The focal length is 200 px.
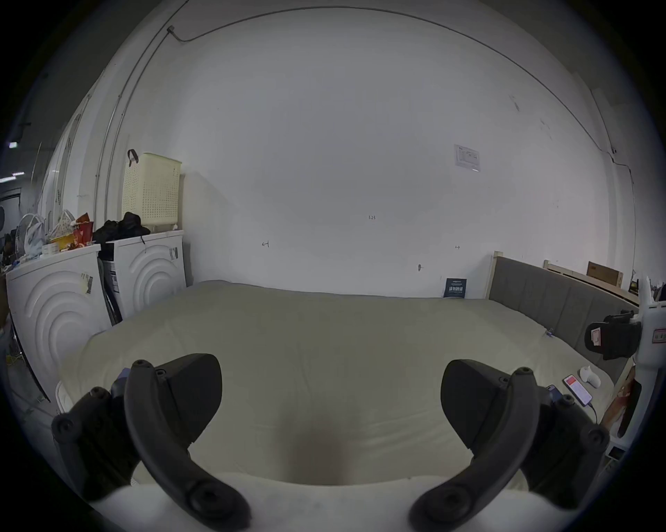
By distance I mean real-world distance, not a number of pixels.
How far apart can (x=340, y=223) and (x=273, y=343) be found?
2.552 ft

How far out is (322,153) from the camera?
105.1 centimetres

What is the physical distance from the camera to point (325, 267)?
1195 mm

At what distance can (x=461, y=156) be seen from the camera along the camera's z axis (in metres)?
1.015

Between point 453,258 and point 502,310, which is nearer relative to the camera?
point 502,310

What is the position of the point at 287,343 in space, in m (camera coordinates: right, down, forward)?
(-0.154, 0.256, 0.617)

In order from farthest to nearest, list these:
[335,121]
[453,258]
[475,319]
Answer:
[453,258] → [335,121] → [475,319]

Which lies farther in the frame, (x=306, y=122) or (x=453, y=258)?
(x=453, y=258)

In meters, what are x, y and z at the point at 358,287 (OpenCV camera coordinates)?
(0.153, 0.130, 1.213)

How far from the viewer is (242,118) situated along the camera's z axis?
0.995 m

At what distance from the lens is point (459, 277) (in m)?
1.186

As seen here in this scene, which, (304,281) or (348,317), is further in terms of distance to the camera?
(304,281)

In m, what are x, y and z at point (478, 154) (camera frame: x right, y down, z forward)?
(1.034, -0.802, 0.999)

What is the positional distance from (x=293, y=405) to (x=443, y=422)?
0.348m

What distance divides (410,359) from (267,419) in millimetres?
449

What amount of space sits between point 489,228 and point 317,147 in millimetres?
1299

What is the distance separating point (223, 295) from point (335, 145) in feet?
3.541

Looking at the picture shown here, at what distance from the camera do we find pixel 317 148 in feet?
3.426

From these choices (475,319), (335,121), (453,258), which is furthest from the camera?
(453,258)

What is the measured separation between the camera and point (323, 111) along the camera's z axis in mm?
985

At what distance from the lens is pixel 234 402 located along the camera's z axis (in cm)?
34.4

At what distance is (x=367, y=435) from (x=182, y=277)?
1379mm

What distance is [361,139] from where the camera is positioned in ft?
3.360
